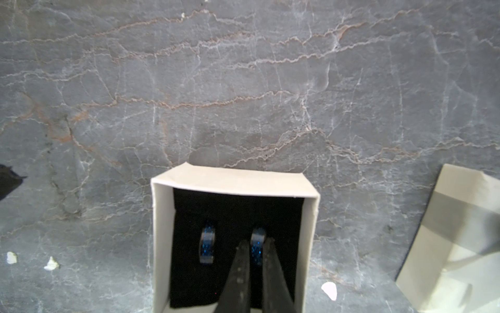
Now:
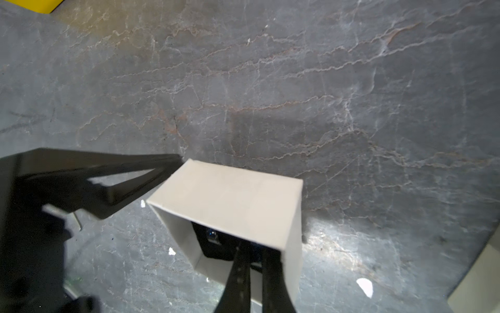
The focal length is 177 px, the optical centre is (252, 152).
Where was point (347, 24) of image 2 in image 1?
[300, 13]
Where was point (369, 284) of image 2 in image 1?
[333, 286]
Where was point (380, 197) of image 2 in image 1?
[338, 197]
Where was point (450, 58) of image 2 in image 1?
[389, 59]
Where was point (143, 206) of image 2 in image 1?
[12, 261]
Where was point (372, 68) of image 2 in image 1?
[326, 64]
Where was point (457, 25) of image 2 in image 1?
[393, 29]
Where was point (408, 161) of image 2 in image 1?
[361, 158]
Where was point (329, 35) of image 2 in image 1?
[282, 23]
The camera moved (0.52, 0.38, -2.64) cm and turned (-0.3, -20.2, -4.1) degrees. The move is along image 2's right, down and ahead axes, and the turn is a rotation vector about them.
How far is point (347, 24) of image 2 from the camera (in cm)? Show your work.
Match in image 1: (300, 13)
Lens distortion: small, but non-square pixels can throw off triangulation
Depth by eye ≈ 10.8 cm
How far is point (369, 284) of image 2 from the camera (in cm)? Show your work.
Match in image 1: (333, 286)
Lens distortion: small, but non-square pixels can throw off triangulation
Depth by eye ≈ 11.6 cm
